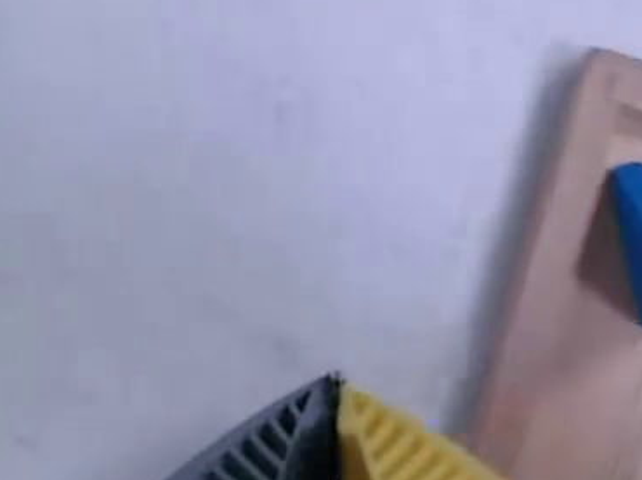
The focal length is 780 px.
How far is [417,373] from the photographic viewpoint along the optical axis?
0.520 feet

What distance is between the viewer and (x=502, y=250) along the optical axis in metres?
0.159

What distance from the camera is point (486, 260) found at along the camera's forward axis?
159 millimetres

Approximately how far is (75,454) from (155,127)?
0.222 feet

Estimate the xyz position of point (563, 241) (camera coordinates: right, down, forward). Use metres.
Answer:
(0.048, 0.000, 0.154)

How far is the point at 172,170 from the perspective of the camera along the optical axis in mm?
161

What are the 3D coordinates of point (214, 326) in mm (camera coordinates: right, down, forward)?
(-21, 18, 160)

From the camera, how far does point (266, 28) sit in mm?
161

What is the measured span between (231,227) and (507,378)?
6.3 cm

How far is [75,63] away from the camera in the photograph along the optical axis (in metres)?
0.162

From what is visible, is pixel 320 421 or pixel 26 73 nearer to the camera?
pixel 320 421

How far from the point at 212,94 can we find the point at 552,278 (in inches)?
3.06

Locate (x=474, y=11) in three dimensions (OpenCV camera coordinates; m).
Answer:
(0.031, -0.047, 0.160)

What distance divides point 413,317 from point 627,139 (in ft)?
0.185

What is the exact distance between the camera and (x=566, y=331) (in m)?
0.156

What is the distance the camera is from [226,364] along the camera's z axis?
0.160m

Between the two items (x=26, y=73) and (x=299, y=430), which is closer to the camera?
(x=299, y=430)

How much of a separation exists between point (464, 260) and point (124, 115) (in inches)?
2.93

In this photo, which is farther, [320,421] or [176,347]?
[176,347]

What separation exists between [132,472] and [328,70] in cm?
9.0

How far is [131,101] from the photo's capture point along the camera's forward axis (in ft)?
0.530
